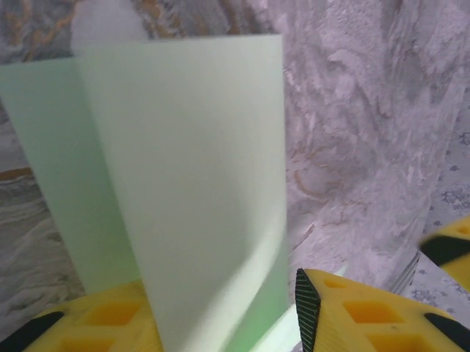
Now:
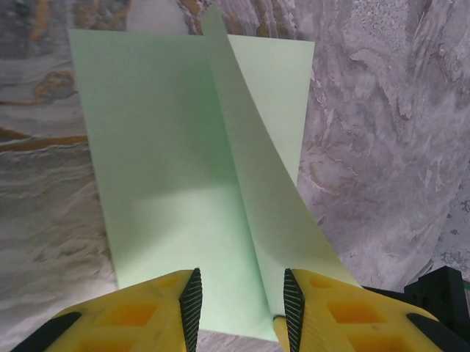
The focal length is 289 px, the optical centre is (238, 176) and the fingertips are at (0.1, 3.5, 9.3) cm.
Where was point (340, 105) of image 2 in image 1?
[321, 109]
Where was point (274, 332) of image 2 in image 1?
out of view
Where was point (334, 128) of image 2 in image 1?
[317, 133]
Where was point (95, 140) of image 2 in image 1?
[41, 172]
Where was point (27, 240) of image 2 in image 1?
out of view
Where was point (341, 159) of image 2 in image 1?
[326, 164]
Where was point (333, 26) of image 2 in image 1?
[309, 26]
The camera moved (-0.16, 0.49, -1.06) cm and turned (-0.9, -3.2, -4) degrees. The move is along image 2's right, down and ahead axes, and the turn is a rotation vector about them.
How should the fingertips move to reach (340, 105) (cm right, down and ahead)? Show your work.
Same point in image 1: (321, 109)
Lens distortion: small
Without the rotation = (321, 109) rotated by (0.9, 3.2, 4) degrees = (344, 110)
Disparity in y = 110 - 105 = 5 px, too small to triangulate
Depth ~ 16.0 cm
Right of the camera = (x - centre x) * depth / focal length = (340 - 238) * 16.0 / 289 = 5.6 cm
Down from the camera = (y - centre y) * depth / focal length = (105 - 176) * 16.0 / 289 = -3.9 cm
Offset = (right, down, depth) - fingertips = (5.6, -3.9, 16.0) - (0.1, 3.5, 9.3) = (5.5, -7.4, 6.7) cm
Is that point where the fingertips would close? no
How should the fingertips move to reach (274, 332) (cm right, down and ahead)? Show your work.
Same point in image 1: out of view, so can't triangulate
Depth ~ 18.0 cm
Right of the camera = (x - centre x) * depth / focal length = (274 - 238) * 18.0 / 289 = 2.2 cm
Down from the camera = (y - centre y) * depth / focal length = (332 - 176) * 18.0 / 289 = 9.7 cm
Offset = (right, down, depth) - fingertips = (2.2, 9.7, 18.0) - (0.1, 3.5, 9.3) = (2.1, 6.2, 8.7) cm
Is that point where the fingertips would close? no
